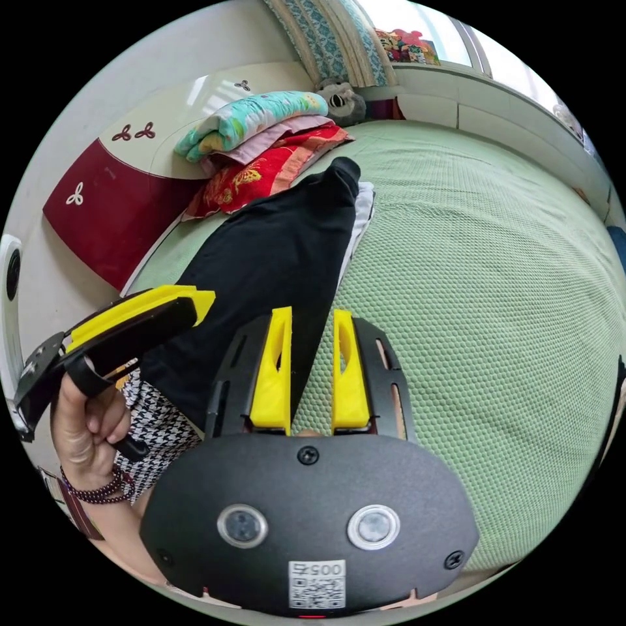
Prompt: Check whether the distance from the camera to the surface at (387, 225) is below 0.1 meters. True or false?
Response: false

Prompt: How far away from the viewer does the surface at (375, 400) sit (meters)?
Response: That's 0.066 meters.

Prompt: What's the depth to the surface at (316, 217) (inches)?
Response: Maybe 9.2 inches.

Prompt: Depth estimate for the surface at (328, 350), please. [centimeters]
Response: 20.8 centimeters.

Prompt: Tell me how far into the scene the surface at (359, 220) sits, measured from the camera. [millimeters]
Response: Estimated at 220 millimeters.

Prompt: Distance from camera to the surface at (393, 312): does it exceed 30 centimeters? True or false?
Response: false

